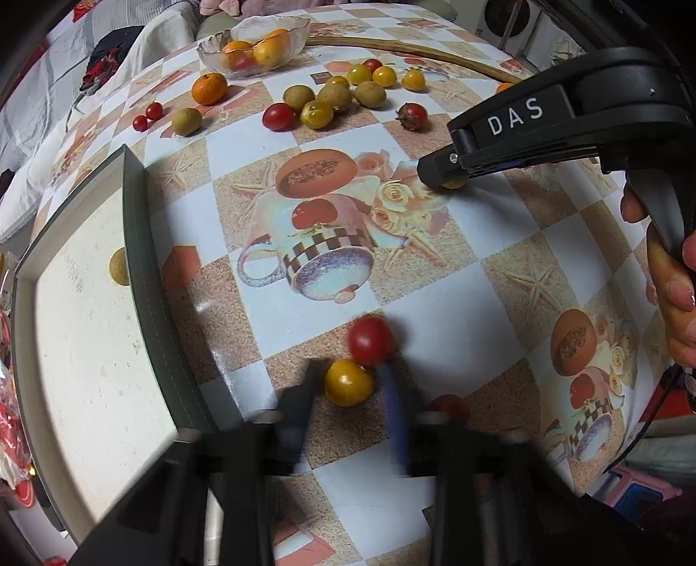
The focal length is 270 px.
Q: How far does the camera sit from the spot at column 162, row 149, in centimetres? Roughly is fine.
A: 17cm
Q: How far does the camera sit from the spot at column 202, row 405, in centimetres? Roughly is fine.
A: 11cm
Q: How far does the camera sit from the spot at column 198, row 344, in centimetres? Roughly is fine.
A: 13cm
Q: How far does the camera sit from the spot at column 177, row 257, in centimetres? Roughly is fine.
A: 14cm
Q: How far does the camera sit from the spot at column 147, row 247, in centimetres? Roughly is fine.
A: 13cm
